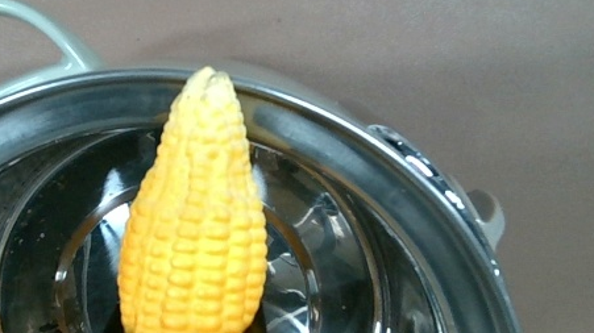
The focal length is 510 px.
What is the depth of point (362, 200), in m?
0.15
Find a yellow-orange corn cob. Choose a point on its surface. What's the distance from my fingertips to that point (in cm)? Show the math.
Where the fingertips would meet: at (189, 325), depth ≈ 16.4 cm
Yellow-orange corn cob: at (191, 275), depth ≈ 14.5 cm
Ahead = object depth - fingertip depth = 14.5 - 16.4 = -1.9 cm
Right of the fingertips ≈ 0.2 cm
Down from the fingertips ≈ -2.1 cm
Total distance = √(ahead² + right² + down²) = √((-1.9)² + 0.2² + (-2.1)²) = 2.8 cm
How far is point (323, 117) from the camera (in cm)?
14.2
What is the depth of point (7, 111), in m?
0.16
